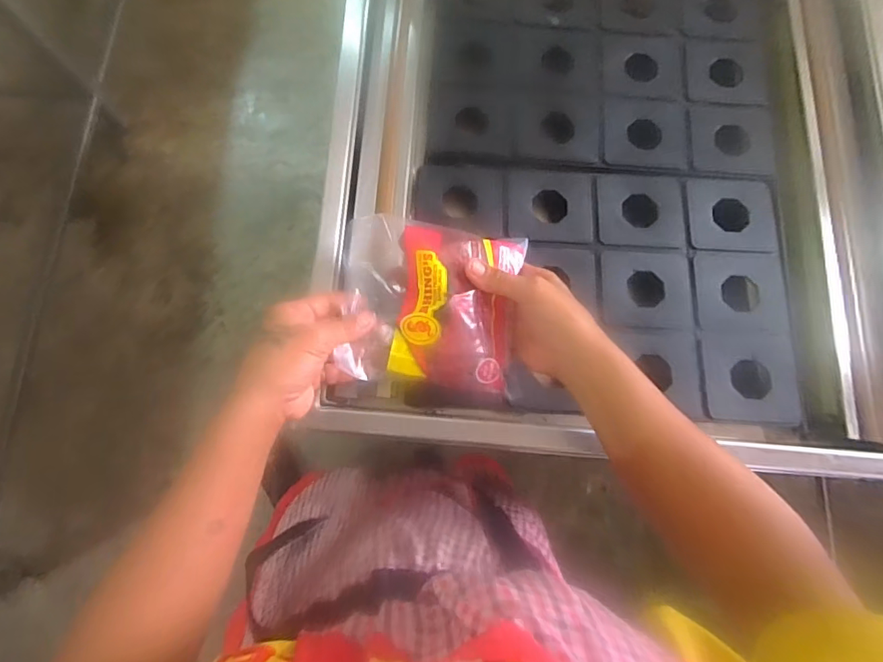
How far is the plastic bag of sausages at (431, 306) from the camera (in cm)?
41.0
